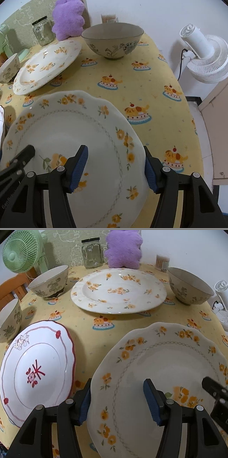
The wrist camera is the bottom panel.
[request] Along the viewing direction, how far away is the scalloped plate @ <167, 370>?
1) 0.254 m
2) 0.125 m
3) 0.514 m
4) 1.040 m
[reply] 2) 0.125 m
[request] How far away from the viewer does the oval flowered platter @ <118, 290> sit?
1) 0.461 m
2) 0.061 m
3) 0.120 m
4) 0.235 m
[reply] 4) 0.235 m
[request] Camera distance of the surface at <104, 282>?
1) 0.250 m
2) 0.453 m
[reply] 1) 0.250 m
[request] Looking at this photo, what's the depth of the red-trimmed white plate @ <37, 370>?
1) 0.293 m
2) 0.619 m
3) 0.066 m
4) 0.139 m
[reply] 4) 0.139 m
[request] depth from camera for the surface at <42, 411>
1) 0.055 m
2) 0.027 m
3) 0.112 m
[reply] 1) 0.055 m
